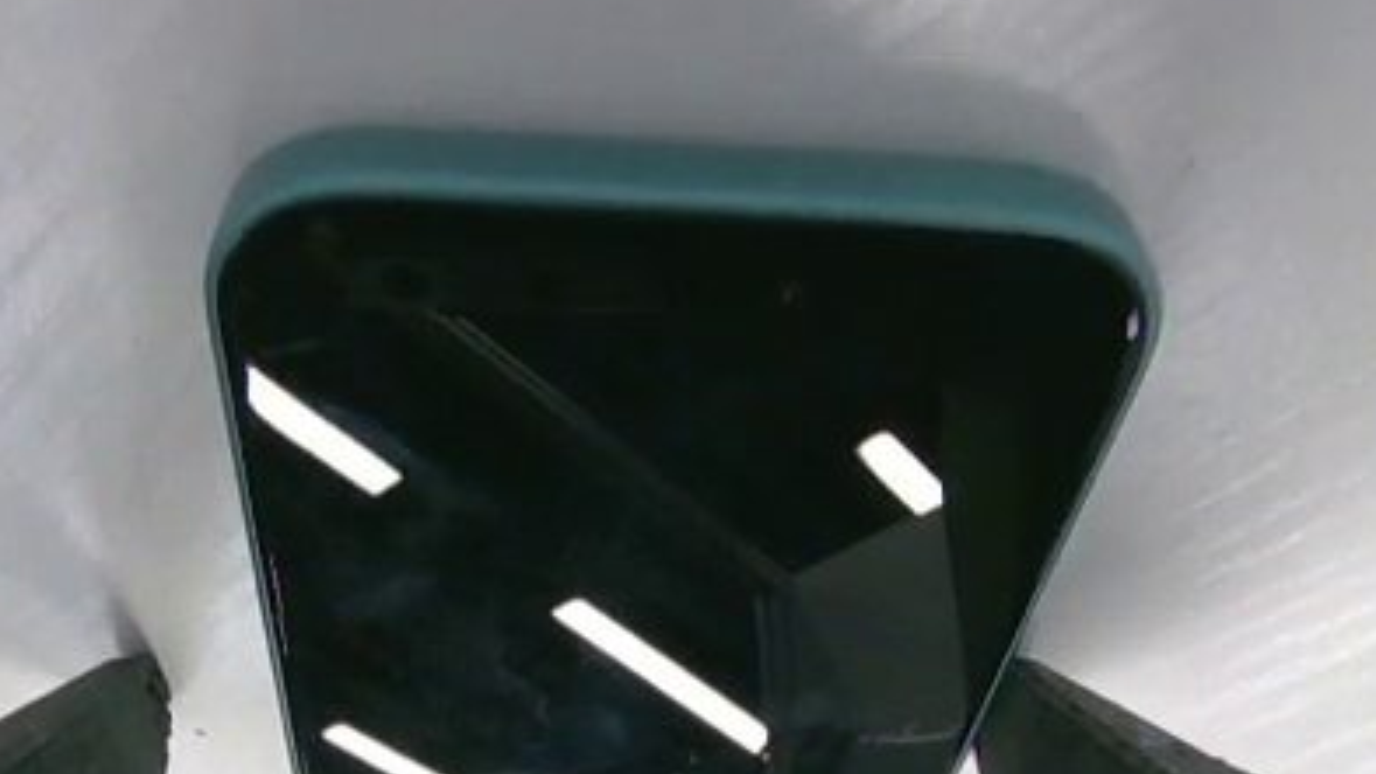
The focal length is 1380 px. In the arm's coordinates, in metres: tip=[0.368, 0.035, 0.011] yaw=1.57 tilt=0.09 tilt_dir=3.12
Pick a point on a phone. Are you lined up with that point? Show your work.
Phone: at (666, 467)
Going straight down, the gripper lands at: (571, 684)
Gap right in the picture ≈ 0.009 m
Gap up in the picture ≈ 0.040 m
Picture right, in the arm's axes = (cos(yaw), sin(yaw)) = (cos(1.57), sin(1.57)) = (0.001, 1.000)
Picture up, in the arm's axes = (-sin(yaw), cos(yaw)) = (-1.000, 0.001)
Move = gap right × picture right + gap up × picture up = 0.009 × (0.001, 1.000) + 0.040 × (-1.000, 0.001) = (-0.040, 0.009) m
Goal = tip + move = (0.368, 0.035) + (-0.040, 0.009) = (0.328, 0.044) m
Length of the move = √((-0.040)² + 0.009²) = 0.041 m
Lined up (within 0.02 m)? 0.041 ≥ 0.02, so no
